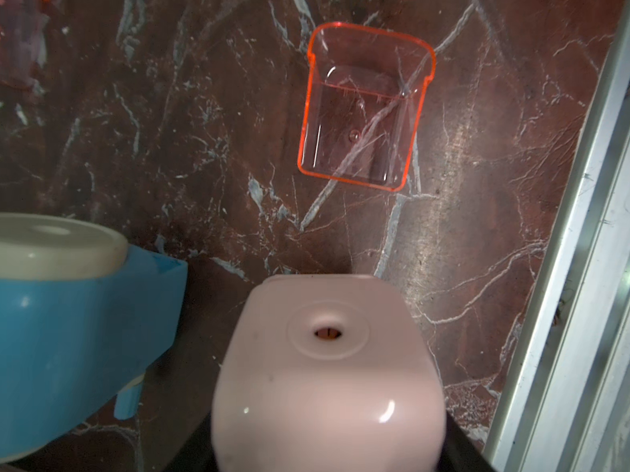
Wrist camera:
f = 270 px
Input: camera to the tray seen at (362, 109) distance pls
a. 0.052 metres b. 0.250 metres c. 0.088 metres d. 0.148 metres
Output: d
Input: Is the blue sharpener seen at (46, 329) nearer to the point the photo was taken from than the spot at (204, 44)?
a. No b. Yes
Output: b
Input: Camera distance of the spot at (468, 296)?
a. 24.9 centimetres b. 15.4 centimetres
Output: b
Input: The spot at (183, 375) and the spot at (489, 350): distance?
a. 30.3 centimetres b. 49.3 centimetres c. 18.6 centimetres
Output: c
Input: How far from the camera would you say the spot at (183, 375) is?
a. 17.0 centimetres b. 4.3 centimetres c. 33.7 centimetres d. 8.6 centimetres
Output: a
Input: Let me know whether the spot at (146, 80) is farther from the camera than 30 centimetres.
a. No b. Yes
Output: a
